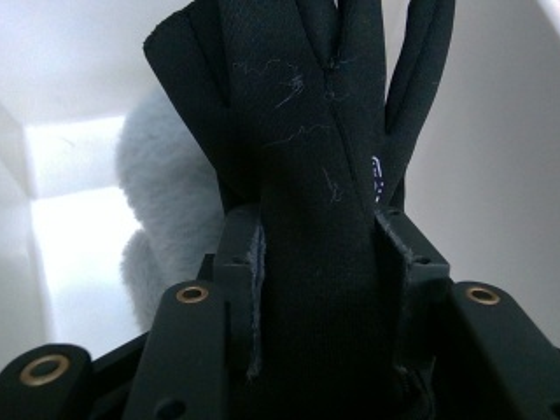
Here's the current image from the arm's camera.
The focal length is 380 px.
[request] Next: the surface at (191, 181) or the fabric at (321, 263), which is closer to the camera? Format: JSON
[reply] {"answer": "fabric at (321, 263)"}
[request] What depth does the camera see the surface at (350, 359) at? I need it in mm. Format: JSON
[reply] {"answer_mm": 85}
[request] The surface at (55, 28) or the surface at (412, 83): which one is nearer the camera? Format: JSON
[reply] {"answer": "surface at (412, 83)"}
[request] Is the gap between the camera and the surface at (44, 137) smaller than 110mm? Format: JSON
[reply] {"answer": false}
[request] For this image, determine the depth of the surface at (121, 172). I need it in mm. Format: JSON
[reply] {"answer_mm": 231}
